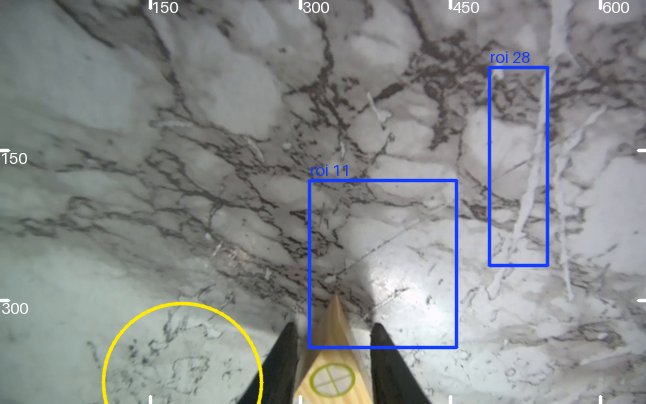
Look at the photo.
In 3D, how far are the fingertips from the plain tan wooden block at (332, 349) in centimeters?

1.4 centimetres

